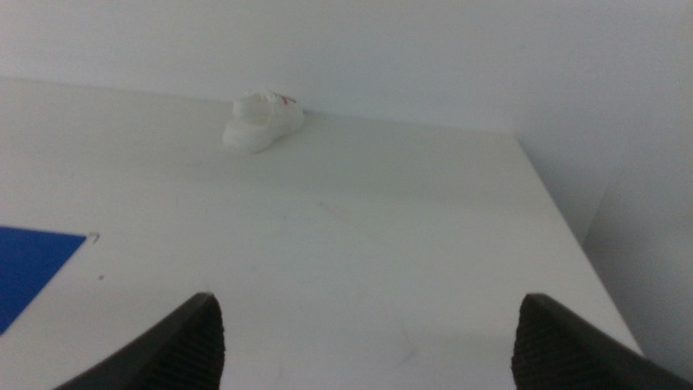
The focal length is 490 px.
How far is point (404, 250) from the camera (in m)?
0.39
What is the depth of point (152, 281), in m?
0.34
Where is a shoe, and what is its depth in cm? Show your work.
Location: (267, 113)
Edge pixels: (256, 152), (274, 92)
Size in the image = sqrt((274 - 256)**2 + (152 - 92)**2) = 63 px
True size ~ 6.9 cm
Depth = focal length * true size / size in the image = 490 * 6.9 / 63 = 53.7 cm
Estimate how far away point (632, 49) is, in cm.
57.4
